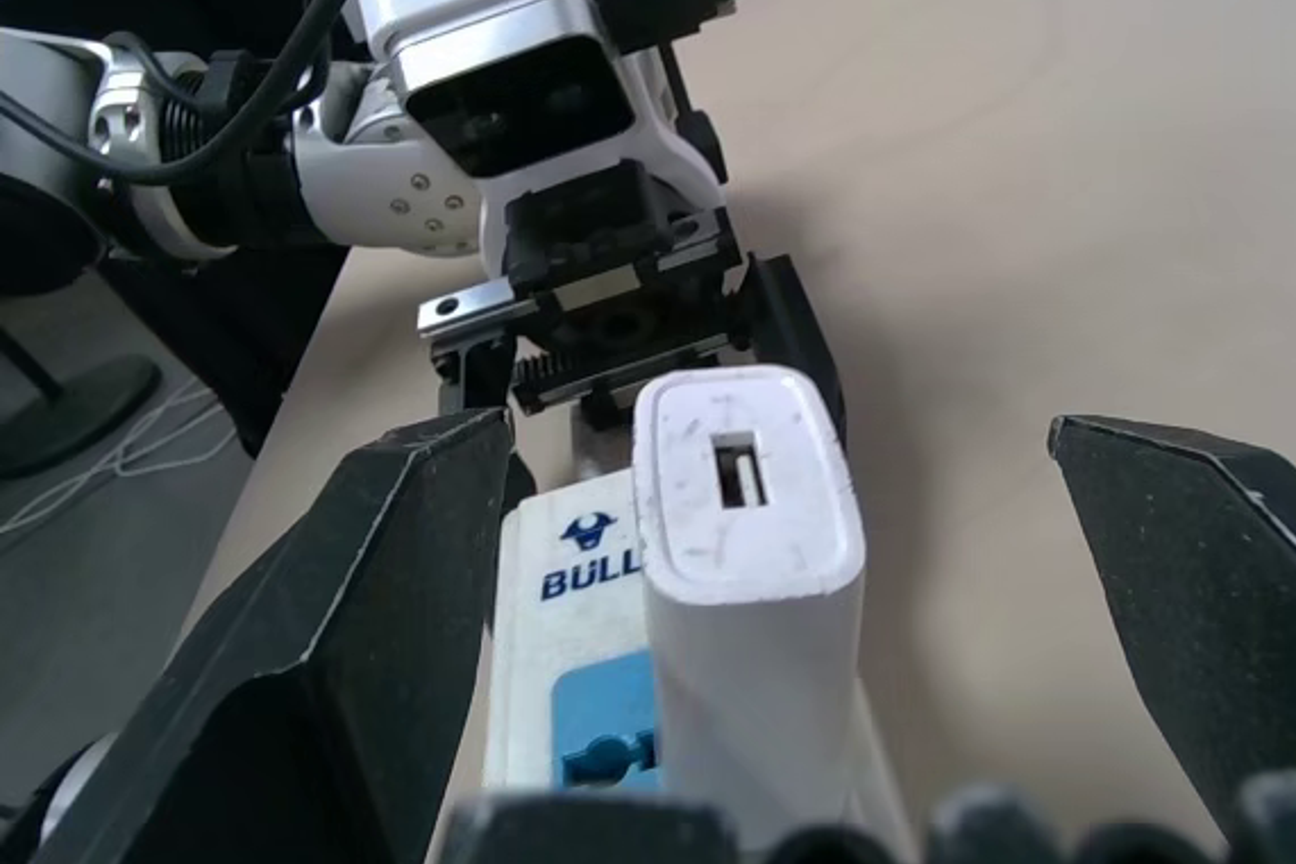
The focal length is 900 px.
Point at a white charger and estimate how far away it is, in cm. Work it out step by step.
Pixel: (750, 520)
Edges: (648, 617), (861, 597)
Span in pixels = √((861 - 648)² + (617 - 597)²) = 214 px
True span ≈ 2.2 cm
Depth = focal length × true span / span in pixels = 900 × 2.2 / 214 = 9.3 cm
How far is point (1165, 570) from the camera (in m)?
0.08
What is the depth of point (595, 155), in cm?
20.6
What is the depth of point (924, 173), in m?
0.31
